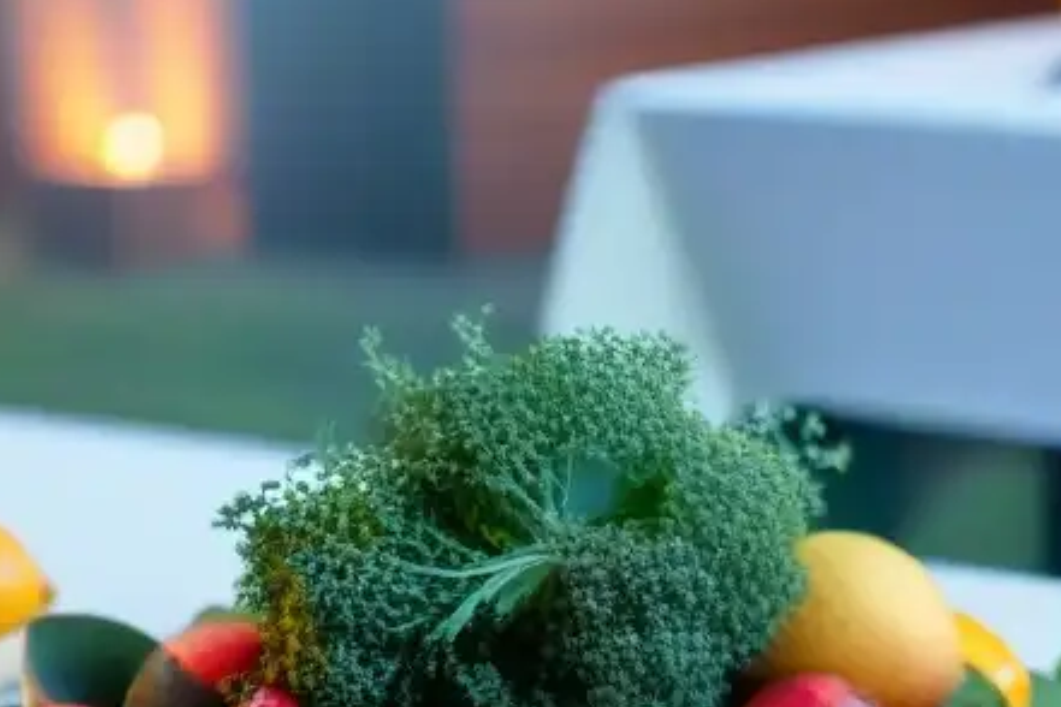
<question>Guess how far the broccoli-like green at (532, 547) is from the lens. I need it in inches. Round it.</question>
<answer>55 in</answer>
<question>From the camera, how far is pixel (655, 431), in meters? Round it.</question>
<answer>1.42 m</answer>
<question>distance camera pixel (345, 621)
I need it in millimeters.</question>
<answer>1387 mm</answer>
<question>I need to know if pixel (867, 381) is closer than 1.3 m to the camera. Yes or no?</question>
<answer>No</answer>
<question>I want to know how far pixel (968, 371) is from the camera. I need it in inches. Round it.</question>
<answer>113 in</answer>
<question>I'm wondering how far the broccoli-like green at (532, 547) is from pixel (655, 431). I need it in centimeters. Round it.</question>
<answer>6 cm</answer>
